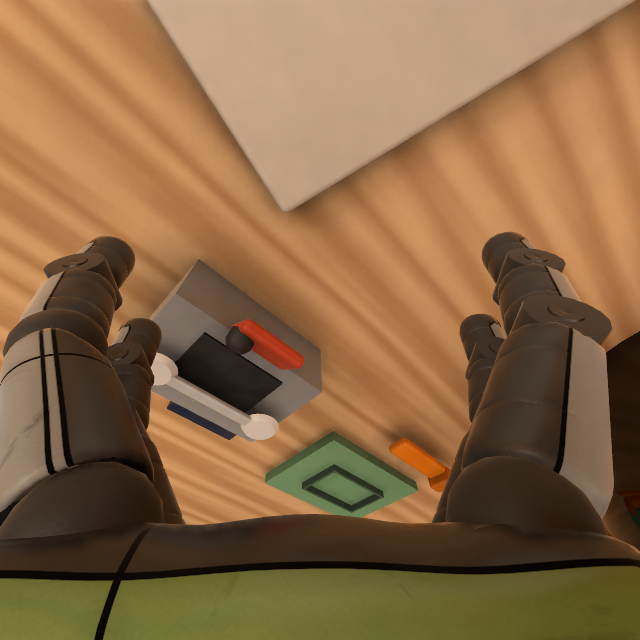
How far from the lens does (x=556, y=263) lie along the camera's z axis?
98 millimetres

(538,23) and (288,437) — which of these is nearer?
(538,23)

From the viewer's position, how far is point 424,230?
240 mm

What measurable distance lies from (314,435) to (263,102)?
32.3 centimetres

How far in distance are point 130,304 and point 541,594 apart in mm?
302

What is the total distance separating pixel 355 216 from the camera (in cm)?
23.3

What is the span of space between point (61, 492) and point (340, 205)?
21.9cm

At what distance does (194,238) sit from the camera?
24.0 centimetres

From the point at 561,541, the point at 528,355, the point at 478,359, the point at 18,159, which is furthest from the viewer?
the point at 18,159

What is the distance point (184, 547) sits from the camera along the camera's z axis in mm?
34

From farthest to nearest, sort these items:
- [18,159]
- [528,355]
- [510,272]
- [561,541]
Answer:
[18,159] → [510,272] → [528,355] → [561,541]

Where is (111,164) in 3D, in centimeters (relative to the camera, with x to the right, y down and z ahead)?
(-13.5, -10.1, 21.1)

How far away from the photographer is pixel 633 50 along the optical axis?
0.183 metres

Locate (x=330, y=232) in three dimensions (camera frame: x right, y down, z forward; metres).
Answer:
(0.008, -0.064, 0.240)

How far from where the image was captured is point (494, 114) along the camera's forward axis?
0.199 meters

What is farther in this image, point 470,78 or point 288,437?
point 288,437

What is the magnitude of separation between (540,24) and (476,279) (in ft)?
0.507

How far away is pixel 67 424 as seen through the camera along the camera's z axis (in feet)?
0.159

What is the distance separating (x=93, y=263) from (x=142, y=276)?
0.572 feet

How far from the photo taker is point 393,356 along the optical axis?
0.310 metres

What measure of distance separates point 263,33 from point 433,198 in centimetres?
13.8

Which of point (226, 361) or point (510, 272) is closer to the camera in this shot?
point (510, 272)

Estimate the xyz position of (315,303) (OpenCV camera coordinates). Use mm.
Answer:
(-4, -14, 274)
